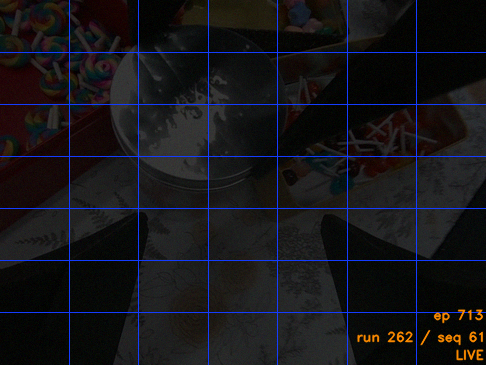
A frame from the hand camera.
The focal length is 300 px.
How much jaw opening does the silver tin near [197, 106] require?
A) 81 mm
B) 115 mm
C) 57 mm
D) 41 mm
A) 81 mm
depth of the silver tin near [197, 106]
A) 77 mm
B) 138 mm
B) 138 mm
